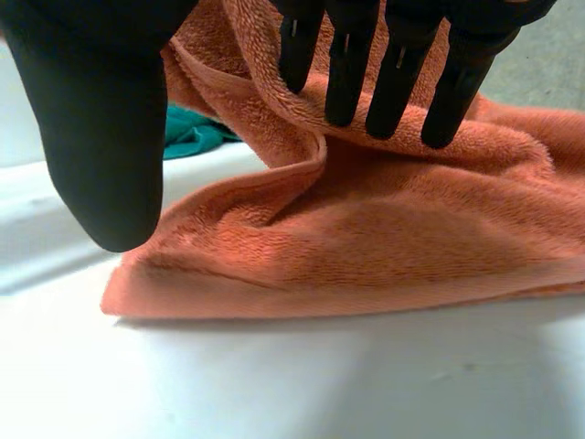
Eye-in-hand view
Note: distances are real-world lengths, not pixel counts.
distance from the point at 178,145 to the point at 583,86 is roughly 54.4 centimetres
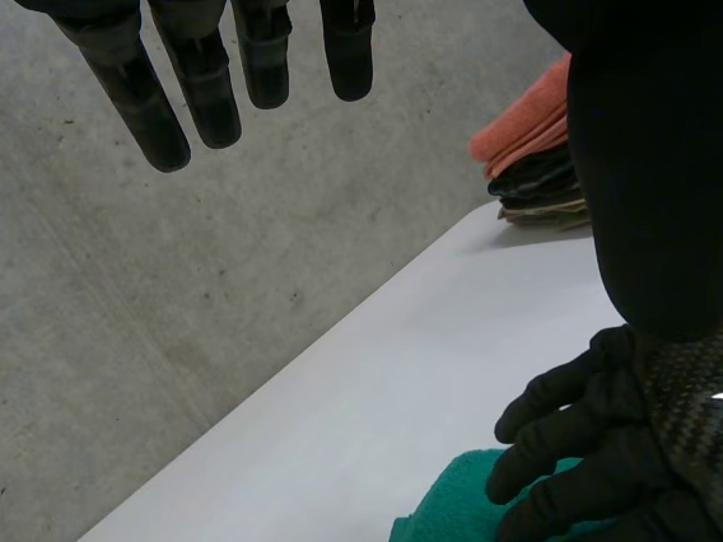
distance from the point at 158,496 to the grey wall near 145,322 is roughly 21.2 centimetres
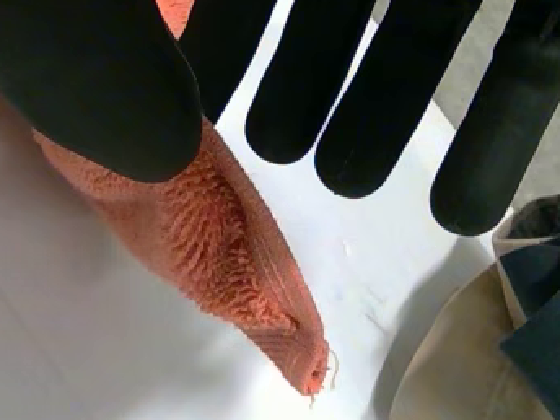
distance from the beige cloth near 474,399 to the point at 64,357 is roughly 14.8 centimetres
